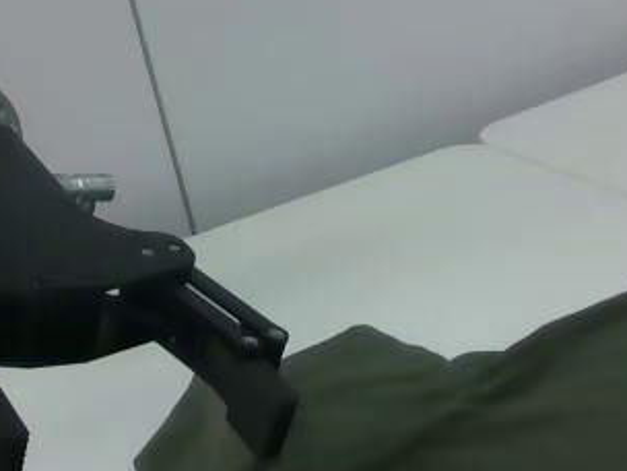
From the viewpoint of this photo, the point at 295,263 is 78.3 cm away.
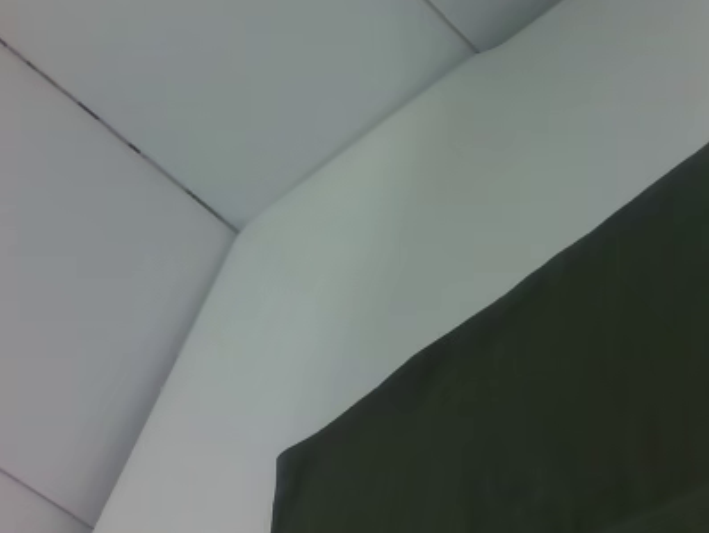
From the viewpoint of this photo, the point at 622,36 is 80.5 cm away.
